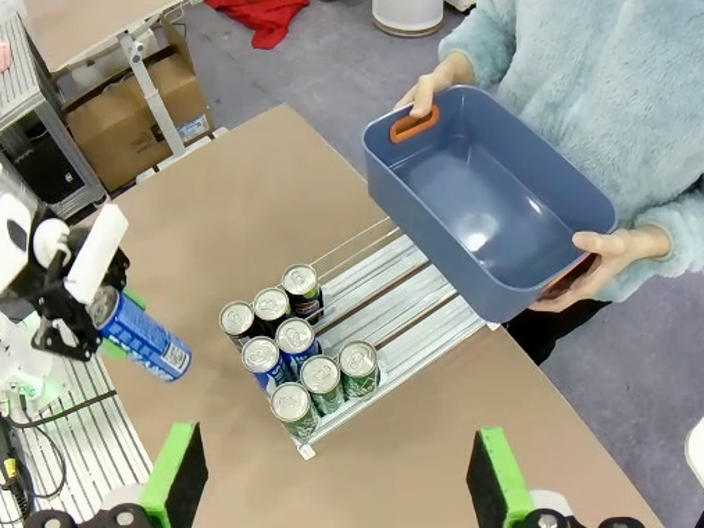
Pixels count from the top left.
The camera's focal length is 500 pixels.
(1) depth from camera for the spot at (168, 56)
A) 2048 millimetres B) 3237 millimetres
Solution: A
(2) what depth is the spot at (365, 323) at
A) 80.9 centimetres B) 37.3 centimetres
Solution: A
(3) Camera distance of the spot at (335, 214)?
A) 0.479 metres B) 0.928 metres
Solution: B
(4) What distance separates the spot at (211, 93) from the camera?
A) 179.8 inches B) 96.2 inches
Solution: B
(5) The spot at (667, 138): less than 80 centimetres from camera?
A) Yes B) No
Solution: A
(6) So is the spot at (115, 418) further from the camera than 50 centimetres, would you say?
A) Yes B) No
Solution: A
